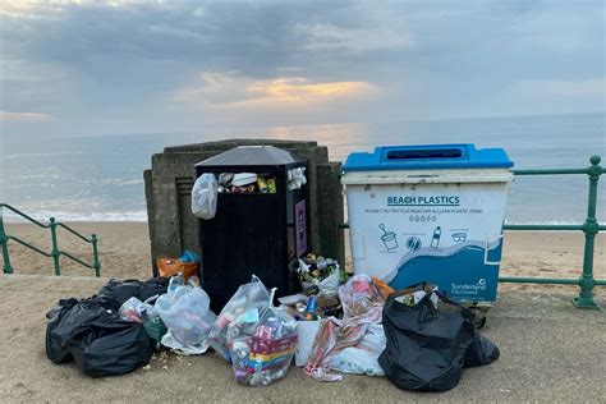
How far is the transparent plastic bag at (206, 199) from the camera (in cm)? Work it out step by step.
Endpoints: (206, 172), (203, 219)
Physical size ≈ 35.0 cm
Size in pixels = √((206 − 203)² + (219 − 172)²) = 47 px
Focal length ≈ 490 px
Depth = focal length × physical size ÷ size in pixels = 490 × 35.0 ÷ 47 = 364.9 cm
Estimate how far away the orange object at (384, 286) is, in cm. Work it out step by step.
Endpoints: (373, 276), (389, 295)
Physical size ≈ 18.8 cm
Size in pixels = √((389 − 373)² + (295 − 276)²) = 25 px
Depth = focal length × physical size ÷ size in pixels = 490 × 18.8 ÷ 25 = 368.5 cm
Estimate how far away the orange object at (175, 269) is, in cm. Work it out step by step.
Endpoints: (156, 266), (199, 272)
Physical size ≈ 38.3 cm
Size in pixels = √((199 − 156)² + (272 − 266)²) = 43 px
Depth = focal length × physical size ÷ size in pixels = 490 × 38.3 ÷ 43 = 436.4 cm
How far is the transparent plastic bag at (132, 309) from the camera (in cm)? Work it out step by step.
Endpoints: (118, 311), (147, 311)
Physical size ≈ 21.0 cm
Size in pixels = 147 − 118 = 29 px
Depth = focal length × physical size ÷ size in pixels = 490 × 21.0 ÷ 29 = 354.8 cm
